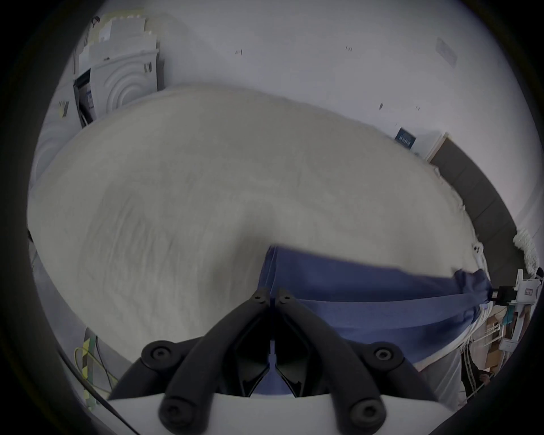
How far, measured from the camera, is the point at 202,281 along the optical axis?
5.98 inches

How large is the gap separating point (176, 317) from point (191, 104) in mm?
649

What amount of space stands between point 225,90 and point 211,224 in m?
0.871

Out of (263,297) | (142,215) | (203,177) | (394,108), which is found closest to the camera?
(263,297)

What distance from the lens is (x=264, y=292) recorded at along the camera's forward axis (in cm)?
10.1

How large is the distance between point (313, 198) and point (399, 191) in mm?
312

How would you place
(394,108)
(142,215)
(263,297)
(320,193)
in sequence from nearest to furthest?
1. (263,297)
2. (142,215)
3. (320,193)
4. (394,108)

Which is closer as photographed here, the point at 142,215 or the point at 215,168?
the point at 142,215

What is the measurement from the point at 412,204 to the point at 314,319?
1.563ft

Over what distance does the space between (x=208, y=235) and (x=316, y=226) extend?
0.148 m

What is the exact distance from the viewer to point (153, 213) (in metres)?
0.183

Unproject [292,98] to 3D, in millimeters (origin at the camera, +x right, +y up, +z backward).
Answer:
(128, 777, -851)

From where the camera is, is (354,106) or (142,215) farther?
(354,106)

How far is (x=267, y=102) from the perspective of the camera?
57.8cm

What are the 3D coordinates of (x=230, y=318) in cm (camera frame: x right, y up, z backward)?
(-2.2, -5.2, -7.0)

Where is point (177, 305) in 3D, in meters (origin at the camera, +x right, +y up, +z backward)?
(-0.097, -0.090, -0.130)

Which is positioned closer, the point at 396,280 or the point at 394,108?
the point at 396,280

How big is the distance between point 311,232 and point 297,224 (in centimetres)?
2.3

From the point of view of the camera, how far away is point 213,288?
151mm

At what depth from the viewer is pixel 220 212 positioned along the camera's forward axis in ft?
0.681

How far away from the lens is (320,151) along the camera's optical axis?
0.367 meters

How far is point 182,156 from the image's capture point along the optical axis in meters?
0.261

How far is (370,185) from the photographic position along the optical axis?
33.2 cm
